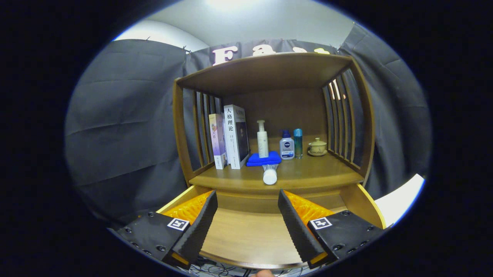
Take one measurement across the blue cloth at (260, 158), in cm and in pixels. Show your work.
Real size ≈ 12.5 cm
Endpoints: (248, 160), (279, 157)
Size in pixels = sqrt((279 - 248)^2 + (160 - 157)^2) = 31 px
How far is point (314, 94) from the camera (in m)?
0.52
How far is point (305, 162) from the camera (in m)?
0.45
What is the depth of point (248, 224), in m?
0.26
